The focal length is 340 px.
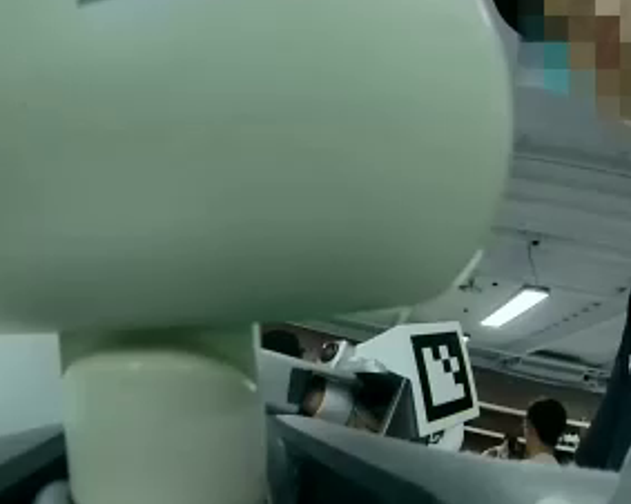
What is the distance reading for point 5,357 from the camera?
65.5cm

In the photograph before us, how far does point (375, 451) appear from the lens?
0.070 m

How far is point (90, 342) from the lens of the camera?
0.053m

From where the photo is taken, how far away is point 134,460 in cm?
5.1

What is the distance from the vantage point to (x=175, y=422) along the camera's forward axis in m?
0.055

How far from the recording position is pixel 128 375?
0.052 meters

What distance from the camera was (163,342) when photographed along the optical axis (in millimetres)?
57

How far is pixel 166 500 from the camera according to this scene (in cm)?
5.1

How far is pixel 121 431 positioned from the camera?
5.1 cm
